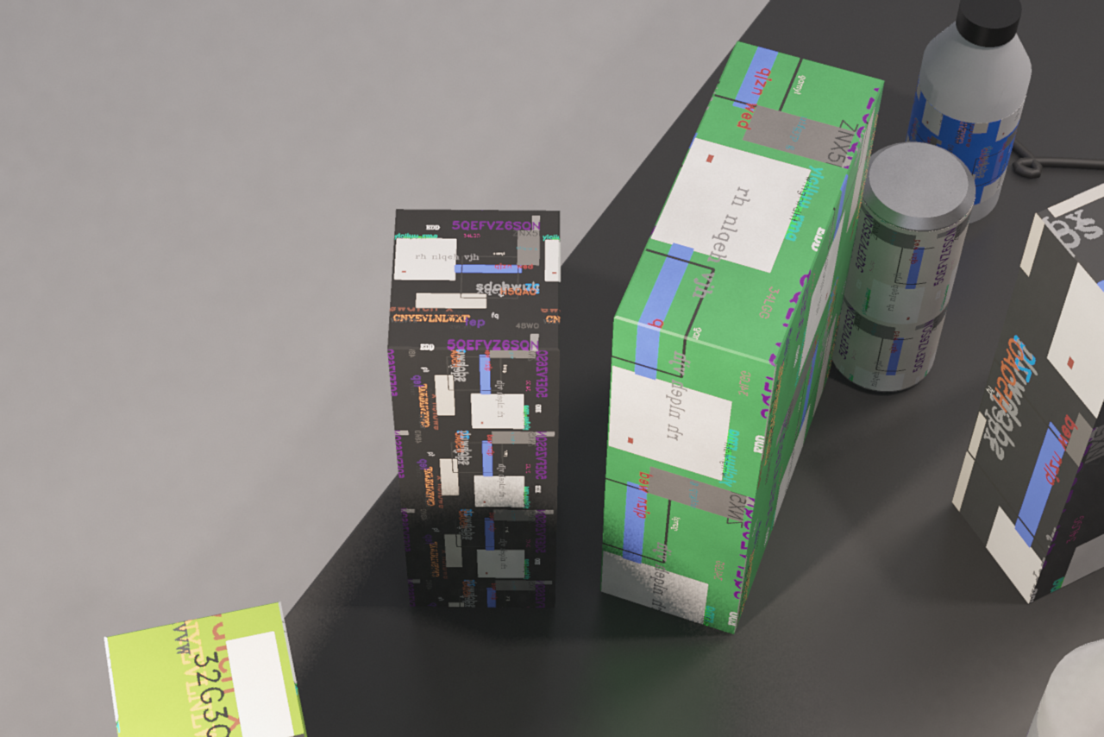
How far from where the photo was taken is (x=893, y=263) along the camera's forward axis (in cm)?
101.2

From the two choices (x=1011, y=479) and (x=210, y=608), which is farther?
(x=210, y=608)

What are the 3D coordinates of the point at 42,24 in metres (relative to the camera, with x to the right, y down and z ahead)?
(-0.504, -0.340, 2.176)

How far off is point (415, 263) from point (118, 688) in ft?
0.72

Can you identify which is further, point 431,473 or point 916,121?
point 916,121

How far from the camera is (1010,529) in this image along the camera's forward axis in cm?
101.3

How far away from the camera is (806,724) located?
989mm

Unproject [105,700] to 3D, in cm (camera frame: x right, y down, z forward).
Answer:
(-35.3, 26.2, 174.2)

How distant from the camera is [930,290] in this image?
1.03m

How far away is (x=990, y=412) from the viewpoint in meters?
0.99

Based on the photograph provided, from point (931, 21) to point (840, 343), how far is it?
25.8 cm

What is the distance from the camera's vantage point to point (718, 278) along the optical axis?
86.8 cm

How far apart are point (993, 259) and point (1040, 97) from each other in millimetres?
121

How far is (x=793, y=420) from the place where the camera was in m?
0.99

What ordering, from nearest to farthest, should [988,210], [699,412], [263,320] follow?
[699,412] → [988,210] → [263,320]

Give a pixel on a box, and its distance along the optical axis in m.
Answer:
(731, 332), 0.852 m

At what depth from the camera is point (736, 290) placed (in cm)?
86.4

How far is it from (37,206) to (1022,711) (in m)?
1.29
